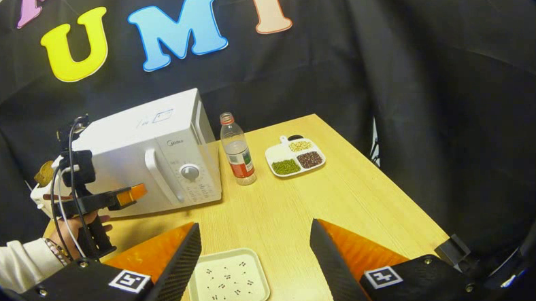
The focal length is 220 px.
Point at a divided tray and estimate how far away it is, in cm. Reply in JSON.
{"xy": [295, 156], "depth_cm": 62.2}
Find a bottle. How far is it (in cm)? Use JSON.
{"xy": [239, 149], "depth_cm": 52.0}
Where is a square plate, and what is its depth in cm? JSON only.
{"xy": [229, 278], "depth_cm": 32.5}
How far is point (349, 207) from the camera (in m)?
0.42
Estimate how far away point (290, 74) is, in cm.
76.3
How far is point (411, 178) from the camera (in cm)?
68.3
